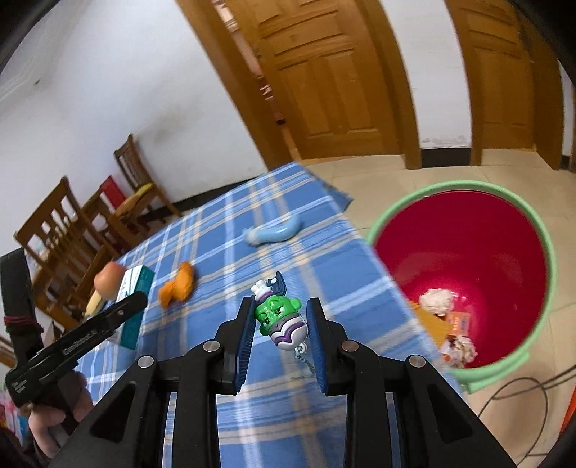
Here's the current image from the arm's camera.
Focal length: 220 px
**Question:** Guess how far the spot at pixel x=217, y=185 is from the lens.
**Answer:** 166.1 cm

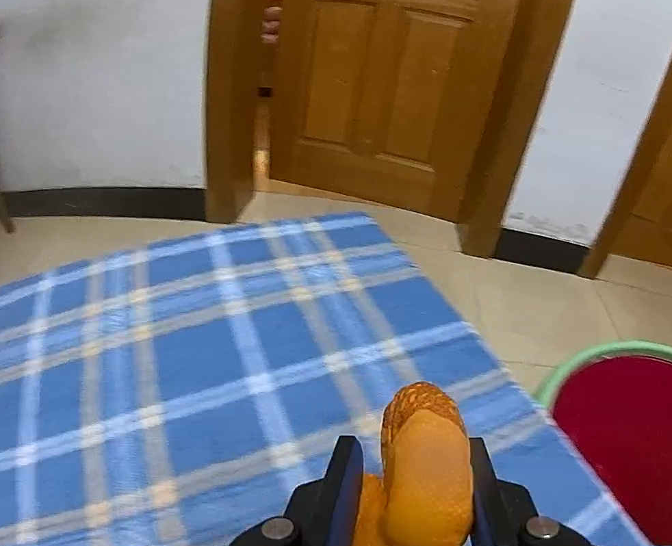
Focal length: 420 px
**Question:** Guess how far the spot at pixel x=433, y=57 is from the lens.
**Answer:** 126.0 cm

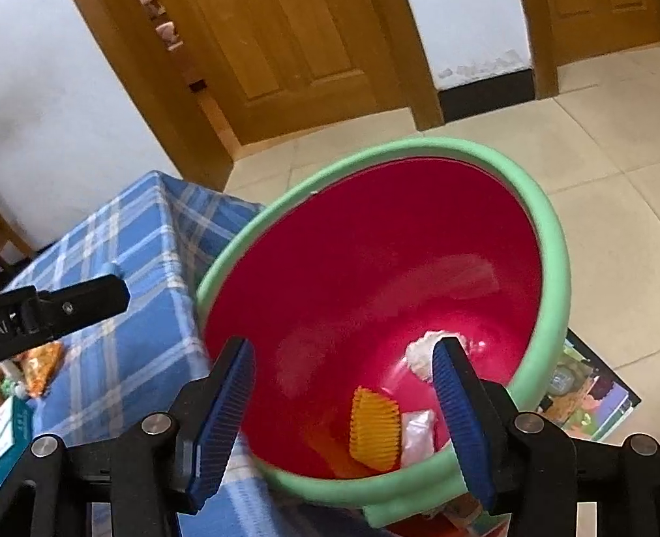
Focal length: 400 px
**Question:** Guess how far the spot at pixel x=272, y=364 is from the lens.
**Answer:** 34.7 cm

